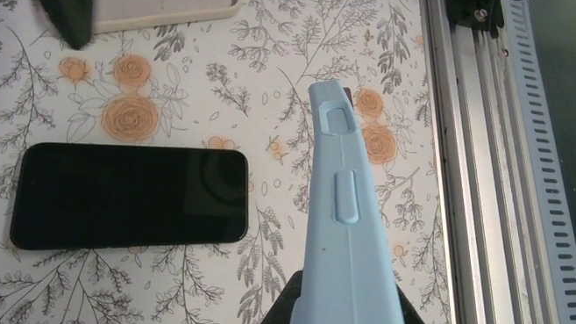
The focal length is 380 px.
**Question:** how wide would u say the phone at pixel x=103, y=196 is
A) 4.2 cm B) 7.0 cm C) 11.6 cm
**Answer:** B) 7.0 cm

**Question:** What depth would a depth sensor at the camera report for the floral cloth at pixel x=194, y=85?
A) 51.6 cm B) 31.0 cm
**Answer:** B) 31.0 cm

